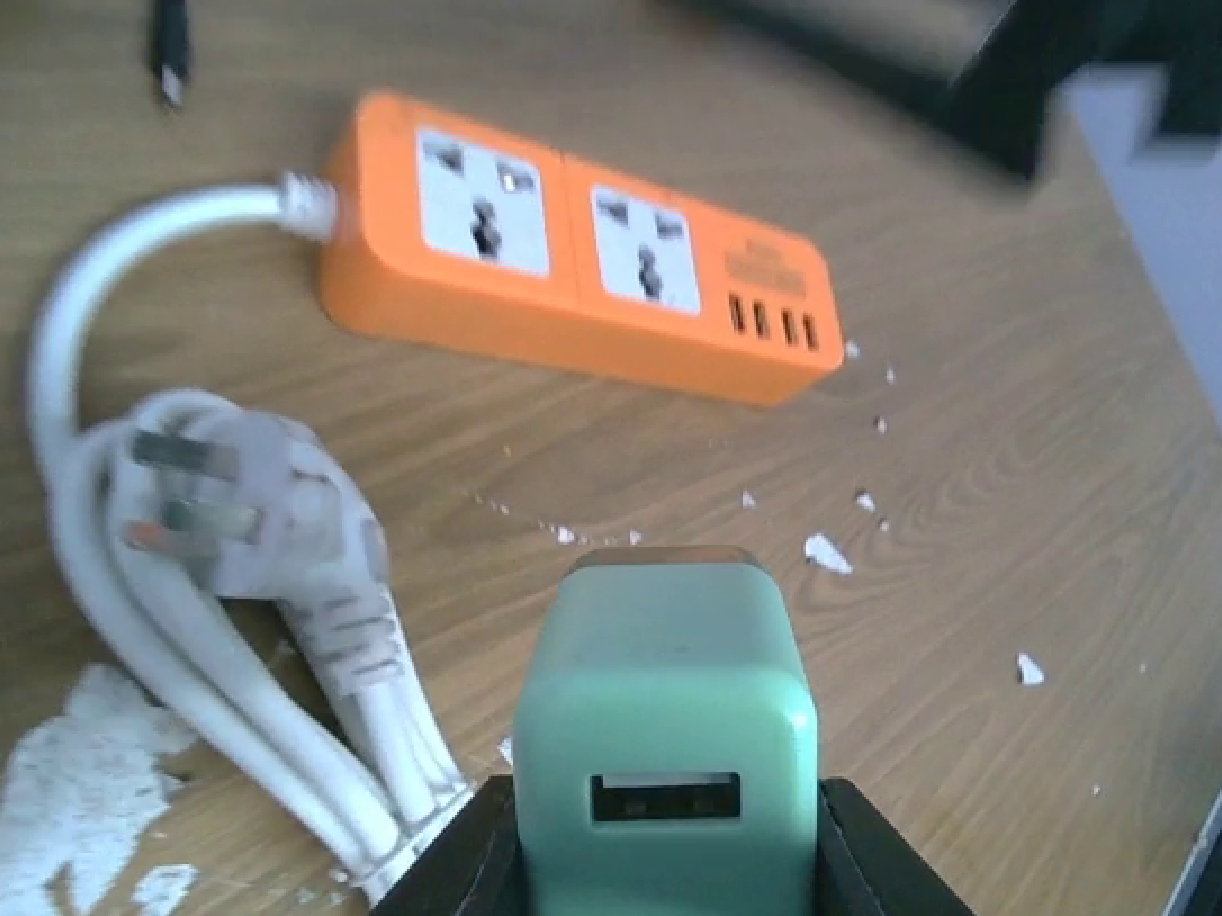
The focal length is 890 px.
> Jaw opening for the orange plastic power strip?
57 millimeters
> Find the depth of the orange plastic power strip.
213 millimeters
